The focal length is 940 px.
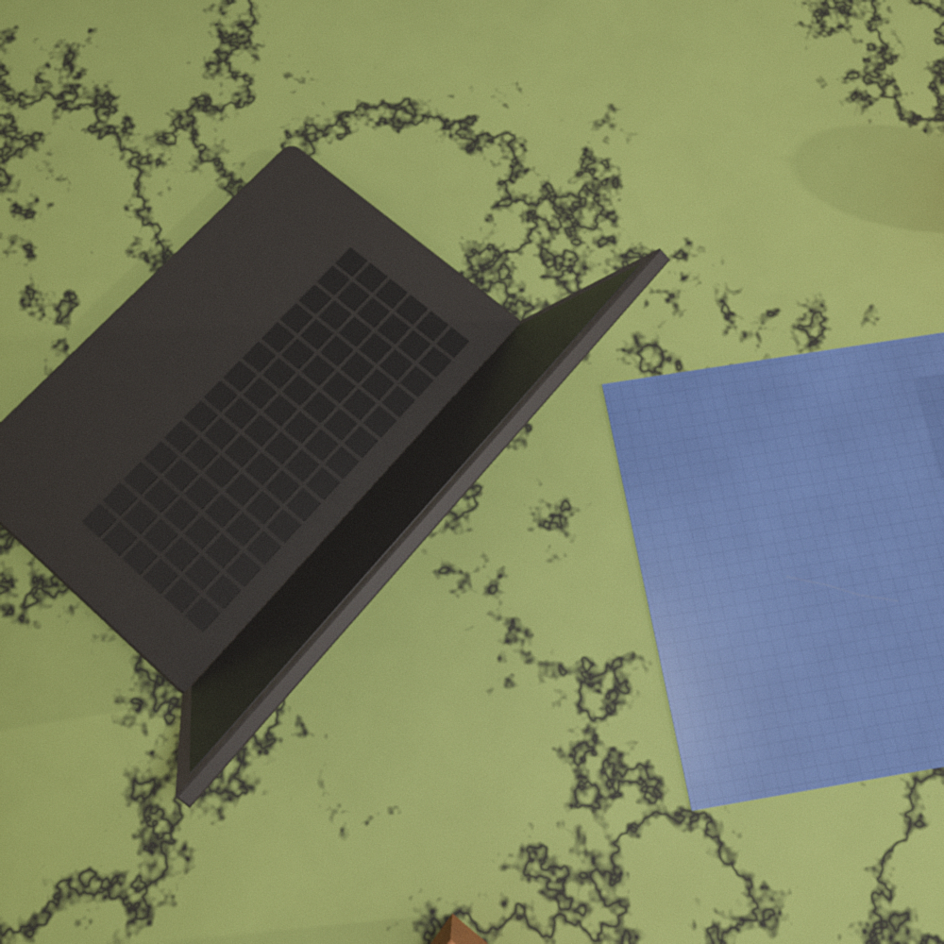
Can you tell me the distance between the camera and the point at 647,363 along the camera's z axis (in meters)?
0.67

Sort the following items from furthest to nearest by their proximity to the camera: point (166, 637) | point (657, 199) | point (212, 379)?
point (657, 199), point (212, 379), point (166, 637)

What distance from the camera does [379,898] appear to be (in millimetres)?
574

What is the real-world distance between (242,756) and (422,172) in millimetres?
432

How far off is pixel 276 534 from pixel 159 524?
0.254ft

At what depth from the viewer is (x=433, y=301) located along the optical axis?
0.67 m

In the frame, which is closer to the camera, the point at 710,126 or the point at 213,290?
the point at 213,290

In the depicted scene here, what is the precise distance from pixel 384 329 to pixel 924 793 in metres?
0.46

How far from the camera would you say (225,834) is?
1.914 feet

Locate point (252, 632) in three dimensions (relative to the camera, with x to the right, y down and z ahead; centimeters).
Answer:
(-12.9, 9.5, 55.6)

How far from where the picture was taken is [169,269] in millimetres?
670

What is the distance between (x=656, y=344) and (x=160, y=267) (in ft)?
1.17

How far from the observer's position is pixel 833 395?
66.0 centimetres

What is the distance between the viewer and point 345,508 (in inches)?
24.62

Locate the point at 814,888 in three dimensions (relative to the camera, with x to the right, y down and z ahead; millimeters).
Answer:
(209, 255, 577)

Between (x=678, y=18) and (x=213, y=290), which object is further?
(x=678, y=18)

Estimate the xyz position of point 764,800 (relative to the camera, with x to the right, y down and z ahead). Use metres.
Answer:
(0.183, 0.205, 0.591)

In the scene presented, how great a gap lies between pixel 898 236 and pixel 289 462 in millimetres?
471

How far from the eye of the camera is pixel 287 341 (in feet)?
2.15

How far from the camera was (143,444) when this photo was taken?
636 millimetres

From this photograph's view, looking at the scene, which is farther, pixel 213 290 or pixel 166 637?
pixel 213 290

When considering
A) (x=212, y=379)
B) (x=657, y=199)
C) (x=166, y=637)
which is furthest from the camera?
(x=657, y=199)

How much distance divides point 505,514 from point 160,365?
258 mm
